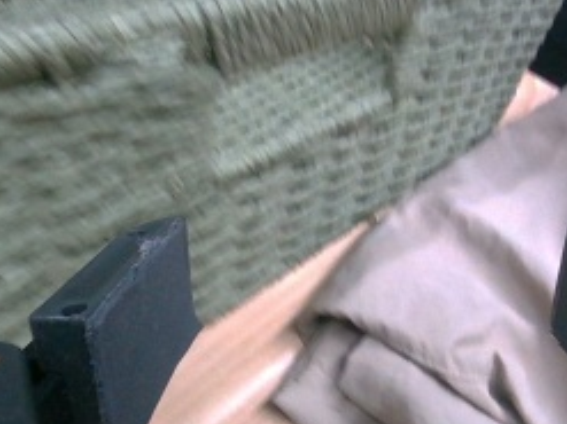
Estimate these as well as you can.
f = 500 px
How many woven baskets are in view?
There is one woven basket in view.
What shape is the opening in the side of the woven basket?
Roughly rectangular
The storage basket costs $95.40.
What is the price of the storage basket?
The storage basket costs $95.40.
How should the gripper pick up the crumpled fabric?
Pinch a raised fold and lift gently
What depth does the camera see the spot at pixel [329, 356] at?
The depth of the spot at pixel [329, 356] is 17.5 centimeters.
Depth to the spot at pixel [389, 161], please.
From the viewpoint of this photo, the spot at pixel [389, 161] is 21.9 centimeters away.
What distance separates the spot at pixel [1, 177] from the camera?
The camera sees the spot at pixel [1, 177] at a depth of 10.1 centimeters.
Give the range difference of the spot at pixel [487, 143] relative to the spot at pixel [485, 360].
Relative to the camera, the spot at pixel [487, 143] is deeper than the spot at pixel [485, 360] by 12.8 centimeters.
